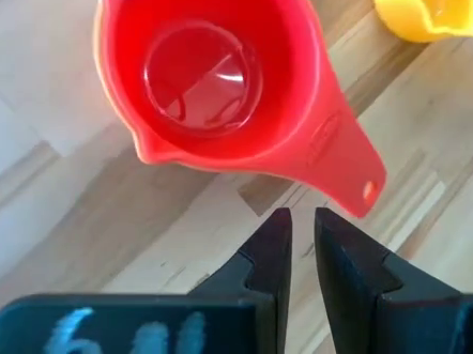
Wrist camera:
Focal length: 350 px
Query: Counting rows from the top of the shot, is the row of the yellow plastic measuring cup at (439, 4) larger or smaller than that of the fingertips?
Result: The row number is smaller for the yellow plastic measuring cup at (439, 4).
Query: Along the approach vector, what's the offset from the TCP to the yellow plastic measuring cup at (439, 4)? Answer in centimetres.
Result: Still 15.3 centimetres.
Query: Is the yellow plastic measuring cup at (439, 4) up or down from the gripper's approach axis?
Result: Shift up.
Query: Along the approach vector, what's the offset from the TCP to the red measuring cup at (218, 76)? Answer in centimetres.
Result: Still 7.6 centimetres.
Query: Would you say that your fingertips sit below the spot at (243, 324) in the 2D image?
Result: No.
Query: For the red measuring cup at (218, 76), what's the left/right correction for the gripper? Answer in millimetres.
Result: Just about 37 millimetres to the left.
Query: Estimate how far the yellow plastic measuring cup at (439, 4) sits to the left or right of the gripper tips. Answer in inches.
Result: 3.9 inches to the right or so.
